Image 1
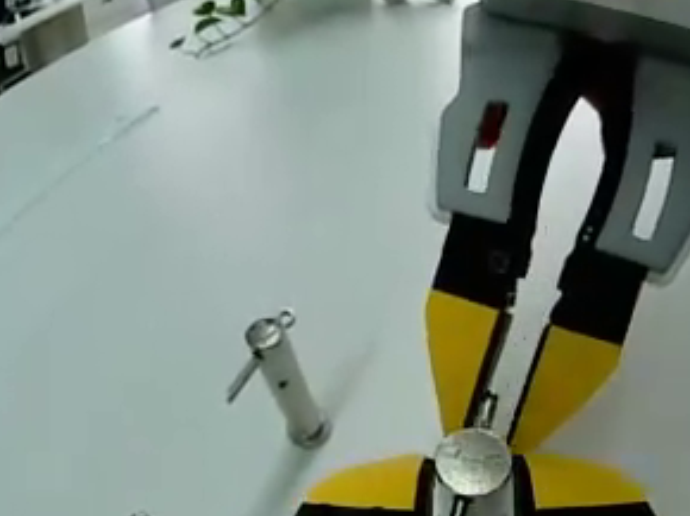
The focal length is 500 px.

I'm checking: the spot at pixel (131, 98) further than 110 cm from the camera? No.
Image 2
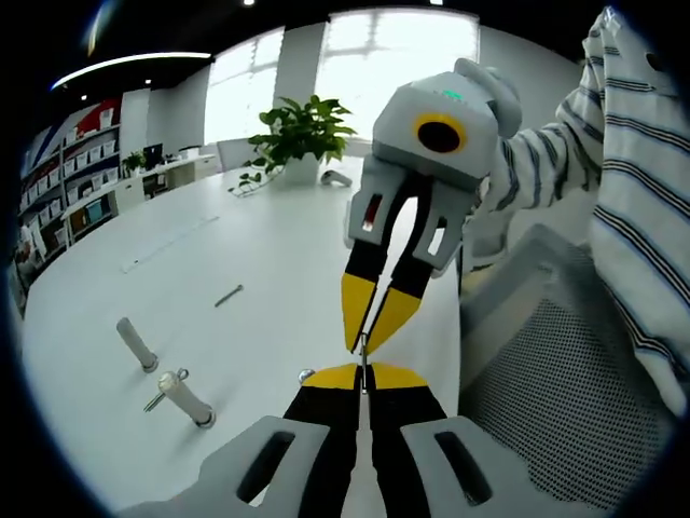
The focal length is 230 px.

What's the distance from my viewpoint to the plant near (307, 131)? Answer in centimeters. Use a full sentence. The plant near (307, 131) lies at roughly 70.6 cm from the camera.
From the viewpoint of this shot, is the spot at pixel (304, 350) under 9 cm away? No.
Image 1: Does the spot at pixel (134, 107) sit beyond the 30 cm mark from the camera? Yes.
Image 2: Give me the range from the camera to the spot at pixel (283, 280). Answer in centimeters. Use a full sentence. From where the picture was taken, the spot at pixel (283, 280) is about 32.2 cm away.
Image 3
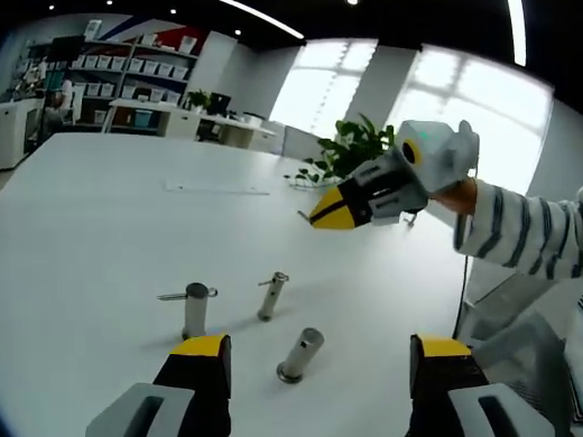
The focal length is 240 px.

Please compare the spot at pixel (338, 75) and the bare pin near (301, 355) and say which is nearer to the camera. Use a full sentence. Depth-wise, of the spot at pixel (338, 75) and the bare pin near (301, 355), the nearer is the bare pin near (301, 355).
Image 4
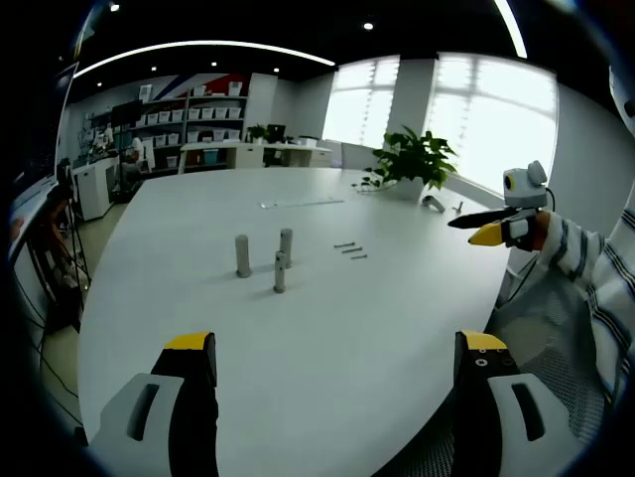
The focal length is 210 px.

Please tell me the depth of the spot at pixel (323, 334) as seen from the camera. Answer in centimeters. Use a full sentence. In this image, the depth of the spot at pixel (323, 334) is roughly 24.4 cm.
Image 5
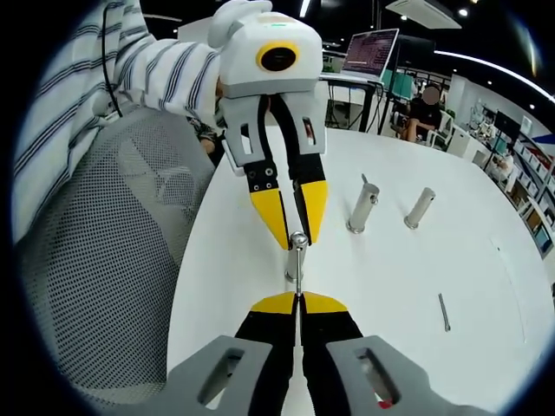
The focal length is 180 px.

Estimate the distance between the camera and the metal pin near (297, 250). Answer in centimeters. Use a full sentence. The metal pin near (297, 250) sits 13.7 cm from the camera.
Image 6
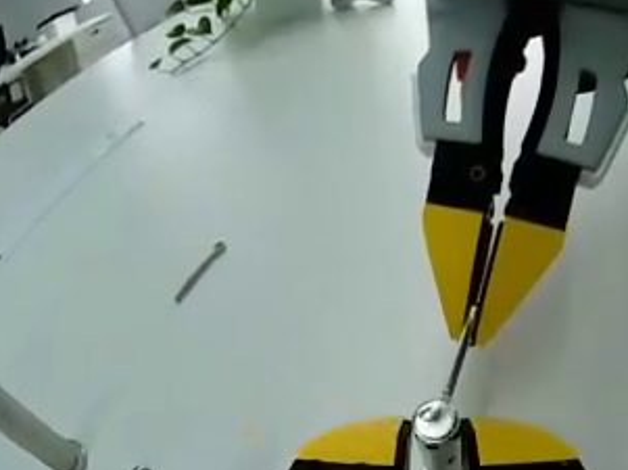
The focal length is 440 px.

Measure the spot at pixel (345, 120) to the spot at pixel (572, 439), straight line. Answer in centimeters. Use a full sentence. The direct distance between the spot at pixel (345, 120) and the spot at pixel (572, 439) works out to 32.8 cm.
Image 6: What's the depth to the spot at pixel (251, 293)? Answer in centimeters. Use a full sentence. Along the camera's viewing axis, the spot at pixel (251, 293) is 26.0 cm out.
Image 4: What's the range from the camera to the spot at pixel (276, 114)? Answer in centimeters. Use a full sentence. The spot at pixel (276, 114) is at a depth of 470.4 cm.
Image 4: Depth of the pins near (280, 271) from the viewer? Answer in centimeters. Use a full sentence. The camera sees the pins near (280, 271) at a depth of 27.7 cm.
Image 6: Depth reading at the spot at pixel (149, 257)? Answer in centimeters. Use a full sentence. Along the camera's viewing axis, the spot at pixel (149, 257) is 31.2 cm out.
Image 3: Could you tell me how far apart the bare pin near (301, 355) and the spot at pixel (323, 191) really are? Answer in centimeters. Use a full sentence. The Euclidean distance from the bare pin near (301, 355) to the spot at pixel (323, 191) measures 82.2 cm.
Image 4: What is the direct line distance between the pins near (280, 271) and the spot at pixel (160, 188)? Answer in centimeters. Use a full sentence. Between the pins near (280, 271) and the spot at pixel (160, 188), the distance is 74.5 cm.
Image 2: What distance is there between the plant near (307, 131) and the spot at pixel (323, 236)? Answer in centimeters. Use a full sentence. The real-world distance between the plant near (307, 131) and the spot at pixel (323, 236) is approximately 50.5 cm.
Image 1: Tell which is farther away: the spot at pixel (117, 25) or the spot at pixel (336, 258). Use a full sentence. Ranking the spot at pixel (117, 25) and the spot at pixel (336, 258) by depth, the farther comes out as the spot at pixel (117, 25).
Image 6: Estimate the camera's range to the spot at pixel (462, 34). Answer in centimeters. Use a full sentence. Along the camera's viewing axis, the spot at pixel (462, 34) is 13.8 cm out.
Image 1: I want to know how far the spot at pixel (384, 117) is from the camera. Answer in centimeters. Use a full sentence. The spot at pixel (384, 117) lies at roughly 41.9 cm from the camera.
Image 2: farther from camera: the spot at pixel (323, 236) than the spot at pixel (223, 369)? Yes.
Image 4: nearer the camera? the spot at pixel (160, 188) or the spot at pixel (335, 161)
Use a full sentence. In the depth comparison of the spot at pixel (160, 188) and the spot at pixel (335, 161), the closer one is the spot at pixel (160, 188).
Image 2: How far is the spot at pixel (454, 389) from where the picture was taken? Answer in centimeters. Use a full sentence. The distance between the lens and the spot at pixel (454, 389) is 19.5 cm.
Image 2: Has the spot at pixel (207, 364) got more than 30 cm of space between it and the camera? No.
